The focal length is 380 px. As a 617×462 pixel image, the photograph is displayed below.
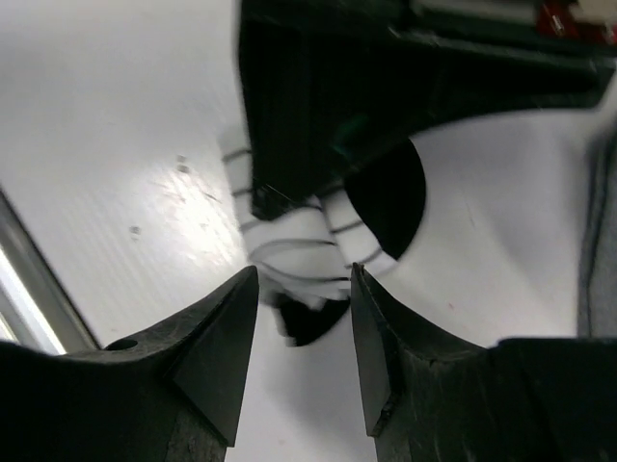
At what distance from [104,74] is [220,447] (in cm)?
18.4

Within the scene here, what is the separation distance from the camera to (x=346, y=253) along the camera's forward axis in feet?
0.576

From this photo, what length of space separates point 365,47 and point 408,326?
7.6cm

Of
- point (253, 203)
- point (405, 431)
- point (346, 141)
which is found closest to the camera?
point (405, 431)

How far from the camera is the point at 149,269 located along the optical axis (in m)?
0.188

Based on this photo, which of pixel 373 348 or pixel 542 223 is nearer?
pixel 373 348

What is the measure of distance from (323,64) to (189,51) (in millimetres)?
110

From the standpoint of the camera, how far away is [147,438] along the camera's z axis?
2.42 inches

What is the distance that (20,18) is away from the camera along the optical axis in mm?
191

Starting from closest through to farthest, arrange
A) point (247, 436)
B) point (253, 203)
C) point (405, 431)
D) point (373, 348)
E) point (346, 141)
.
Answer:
point (405, 431) < point (373, 348) < point (346, 141) < point (253, 203) < point (247, 436)

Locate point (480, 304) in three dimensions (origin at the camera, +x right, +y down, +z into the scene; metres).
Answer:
(0.081, 0.037, 0.186)

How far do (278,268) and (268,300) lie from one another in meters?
0.018

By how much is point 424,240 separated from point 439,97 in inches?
3.78

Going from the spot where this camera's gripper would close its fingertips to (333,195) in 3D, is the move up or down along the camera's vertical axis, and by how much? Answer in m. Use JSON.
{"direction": "up", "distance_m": 0.034}

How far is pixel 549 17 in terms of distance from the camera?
0.278ft

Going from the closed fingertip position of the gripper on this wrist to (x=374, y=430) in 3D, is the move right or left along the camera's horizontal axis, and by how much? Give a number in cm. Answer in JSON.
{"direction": "right", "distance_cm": 1.9}

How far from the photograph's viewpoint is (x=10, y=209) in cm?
19.0

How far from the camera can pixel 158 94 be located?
0.622ft

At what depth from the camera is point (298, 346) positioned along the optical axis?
186 millimetres

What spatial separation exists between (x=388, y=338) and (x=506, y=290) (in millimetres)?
133

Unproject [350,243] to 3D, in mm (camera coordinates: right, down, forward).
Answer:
(16, 6, 175)

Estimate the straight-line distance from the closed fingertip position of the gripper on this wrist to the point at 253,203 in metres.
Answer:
0.037

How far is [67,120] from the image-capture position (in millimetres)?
190

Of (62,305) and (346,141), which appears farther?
(62,305)

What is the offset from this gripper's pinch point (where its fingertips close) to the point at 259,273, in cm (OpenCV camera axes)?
(-2.1, 0.2, 2.8)

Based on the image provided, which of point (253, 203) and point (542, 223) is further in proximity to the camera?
point (542, 223)

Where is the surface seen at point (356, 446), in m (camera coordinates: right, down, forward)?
(0.020, 0.107, 0.186)
